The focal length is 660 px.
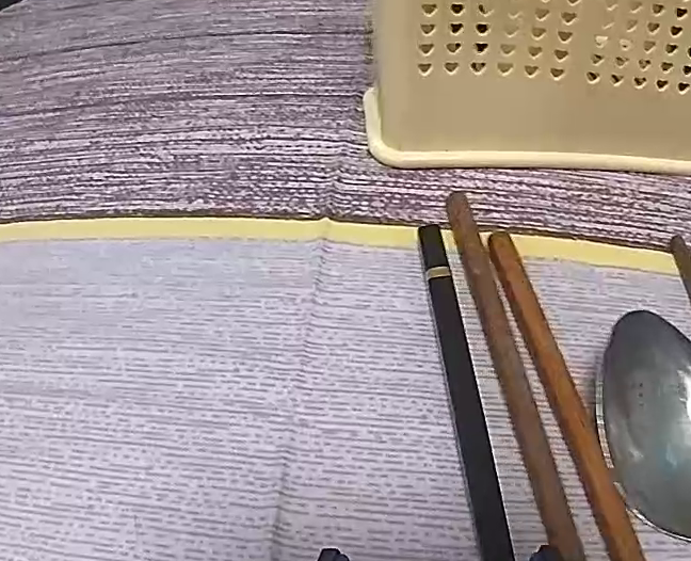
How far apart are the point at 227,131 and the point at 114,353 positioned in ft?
0.366

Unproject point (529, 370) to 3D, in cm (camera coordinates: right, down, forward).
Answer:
(4.6, 2.2, 15.9)

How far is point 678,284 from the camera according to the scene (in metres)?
0.183

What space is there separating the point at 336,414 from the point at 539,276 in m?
0.075

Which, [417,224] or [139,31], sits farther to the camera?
[139,31]

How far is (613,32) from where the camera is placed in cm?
19.1

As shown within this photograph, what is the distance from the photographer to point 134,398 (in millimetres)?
158

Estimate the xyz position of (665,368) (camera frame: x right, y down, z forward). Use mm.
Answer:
(71, 18, 132)

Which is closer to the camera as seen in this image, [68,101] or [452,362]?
[452,362]

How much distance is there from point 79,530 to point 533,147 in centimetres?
18.9

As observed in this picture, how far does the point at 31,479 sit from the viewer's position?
14.1 centimetres

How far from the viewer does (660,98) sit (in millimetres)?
209

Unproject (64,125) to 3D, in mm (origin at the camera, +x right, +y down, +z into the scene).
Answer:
(-125, -72, 268)

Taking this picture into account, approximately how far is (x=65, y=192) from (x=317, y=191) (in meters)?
0.096

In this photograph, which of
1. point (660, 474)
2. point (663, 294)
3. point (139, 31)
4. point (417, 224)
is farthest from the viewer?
point (139, 31)

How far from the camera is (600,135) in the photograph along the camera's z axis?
221mm

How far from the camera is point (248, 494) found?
137 mm

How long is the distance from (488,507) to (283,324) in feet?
0.242

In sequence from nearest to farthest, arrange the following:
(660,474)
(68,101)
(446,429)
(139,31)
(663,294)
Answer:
(660,474)
(446,429)
(663,294)
(68,101)
(139,31)

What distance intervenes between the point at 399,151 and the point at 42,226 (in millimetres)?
128

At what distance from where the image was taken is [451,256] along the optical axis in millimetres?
192

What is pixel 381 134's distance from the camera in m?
0.231

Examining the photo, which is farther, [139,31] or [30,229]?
[139,31]
